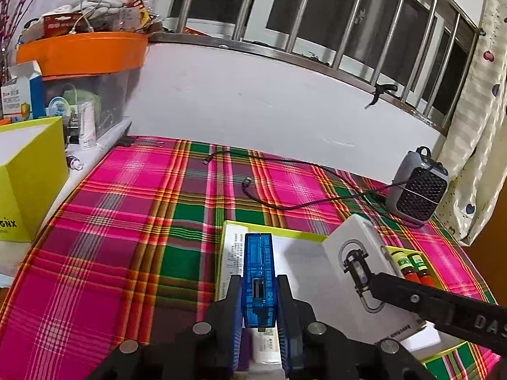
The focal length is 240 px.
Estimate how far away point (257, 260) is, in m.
0.126
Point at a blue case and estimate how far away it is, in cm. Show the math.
Pixel: (258, 278)
Edges: (242, 280), (275, 280)
Apparent size = 275 - 242 = 33 px
True size ≈ 1.6 cm
Distance = focal length × true size / apparent size = 240 × 1.6 / 33 = 11.6 cm
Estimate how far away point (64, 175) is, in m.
0.260
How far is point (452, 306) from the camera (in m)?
0.083
